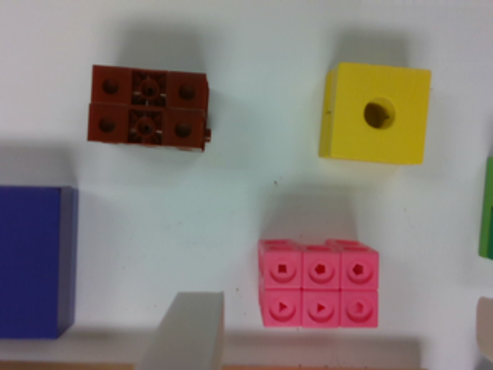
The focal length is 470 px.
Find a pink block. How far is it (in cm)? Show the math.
Location: (358, 304)
Edge pixels: (341, 309), (378, 309)
Size in the image = 378 - 341 = 37 px
Real size ≈ 1.9 cm
Depth = focal length * real size / size in the image = 470 * 1.9 / 37 = 24.1 cm
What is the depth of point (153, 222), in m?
0.277
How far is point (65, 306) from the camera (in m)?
0.259
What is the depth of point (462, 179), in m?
0.286
